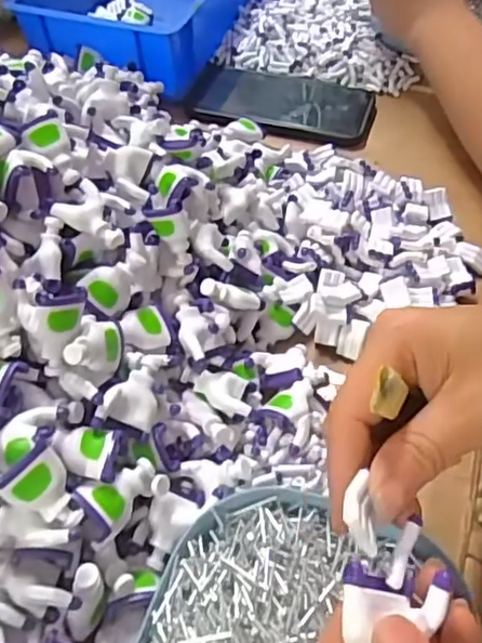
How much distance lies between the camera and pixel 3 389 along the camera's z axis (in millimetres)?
311

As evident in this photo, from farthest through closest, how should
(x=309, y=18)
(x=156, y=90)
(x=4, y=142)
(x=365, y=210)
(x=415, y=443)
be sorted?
(x=309, y=18), (x=156, y=90), (x=365, y=210), (x=4, y=142), (x=415, y=443)

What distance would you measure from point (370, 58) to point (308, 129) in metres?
0.116

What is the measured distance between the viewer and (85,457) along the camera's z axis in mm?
311

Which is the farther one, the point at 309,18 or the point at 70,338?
the point at 309,18

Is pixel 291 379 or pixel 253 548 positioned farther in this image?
pixel 291 379

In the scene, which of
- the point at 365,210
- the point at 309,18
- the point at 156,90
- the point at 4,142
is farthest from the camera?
the point at 309,18

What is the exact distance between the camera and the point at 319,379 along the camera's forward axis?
407 millimetres

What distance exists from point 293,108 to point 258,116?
3.3 cm

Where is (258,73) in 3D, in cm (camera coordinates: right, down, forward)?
(1.8, -24.3, 61.4)

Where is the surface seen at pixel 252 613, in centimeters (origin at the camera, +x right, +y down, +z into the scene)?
(0.6, 12.2, 28.7)

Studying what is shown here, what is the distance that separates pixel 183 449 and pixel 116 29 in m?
0.397

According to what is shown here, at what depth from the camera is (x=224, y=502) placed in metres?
0.331

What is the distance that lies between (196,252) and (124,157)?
0.238ft

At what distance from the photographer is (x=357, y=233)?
17.55 inches

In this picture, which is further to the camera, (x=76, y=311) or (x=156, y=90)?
(x=156, y=90)

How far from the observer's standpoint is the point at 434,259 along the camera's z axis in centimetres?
43.4

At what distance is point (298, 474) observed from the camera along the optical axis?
351 millimetres

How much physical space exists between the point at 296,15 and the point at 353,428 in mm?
549

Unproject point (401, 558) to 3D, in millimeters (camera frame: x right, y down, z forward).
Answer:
(54, 78, 223)

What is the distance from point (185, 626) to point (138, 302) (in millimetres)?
169

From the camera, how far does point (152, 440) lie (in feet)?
1.112

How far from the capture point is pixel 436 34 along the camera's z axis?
0.540m
